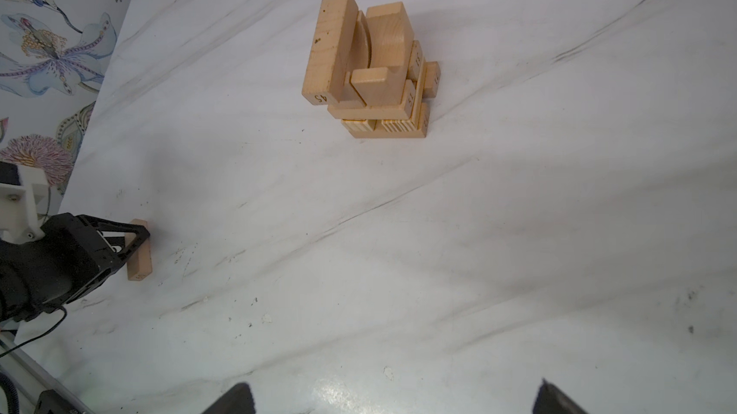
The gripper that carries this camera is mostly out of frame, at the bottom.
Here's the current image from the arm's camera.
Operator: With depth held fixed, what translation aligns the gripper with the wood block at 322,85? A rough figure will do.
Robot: Left 46mm, up 83mm.
